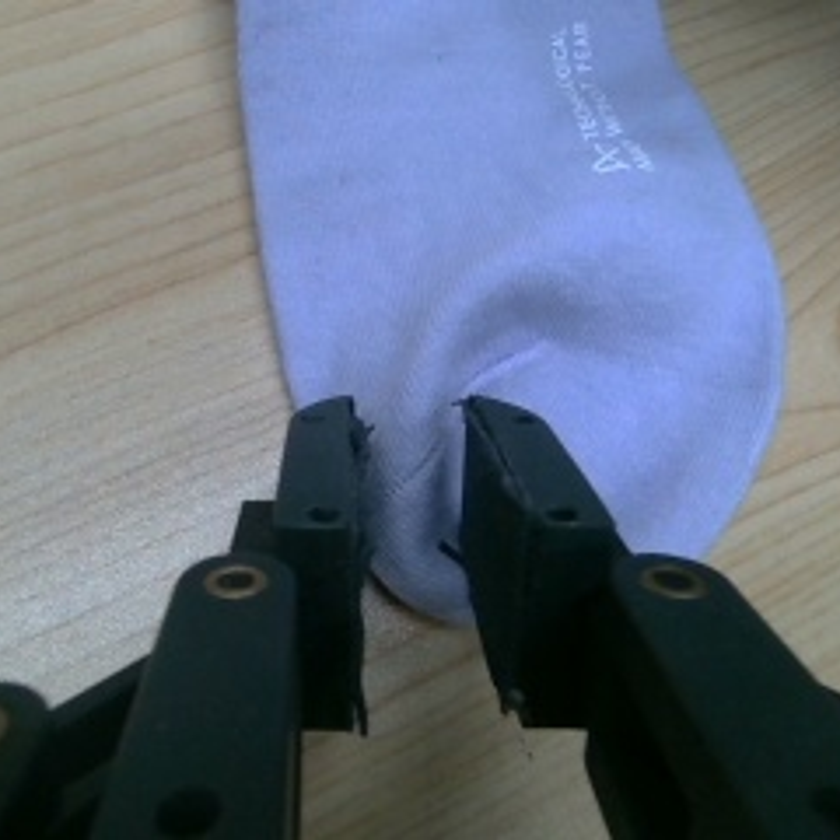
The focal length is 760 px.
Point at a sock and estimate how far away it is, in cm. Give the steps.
Location: (516, 250)
Edge pixels: (276, 326), (760, 230)
Apparent size = sqrt((760 - 276)^2 + (326 - 230)^2) = 493 px
Real size: about 7.3 cm
Depth = focal length * real size / apparent size = 760 * 7.3 / 493 = 11.3 cm
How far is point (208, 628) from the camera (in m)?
0.064
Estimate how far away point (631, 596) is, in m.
0.066
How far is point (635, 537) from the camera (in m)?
0.097
